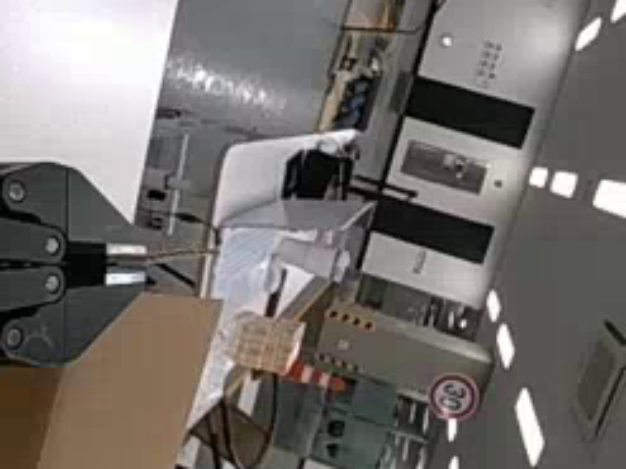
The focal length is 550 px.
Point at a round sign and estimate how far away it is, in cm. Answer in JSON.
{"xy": [452, 391], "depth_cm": 503.2}
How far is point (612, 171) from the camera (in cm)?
569.2
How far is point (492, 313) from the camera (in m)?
9.935
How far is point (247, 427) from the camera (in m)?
2.104
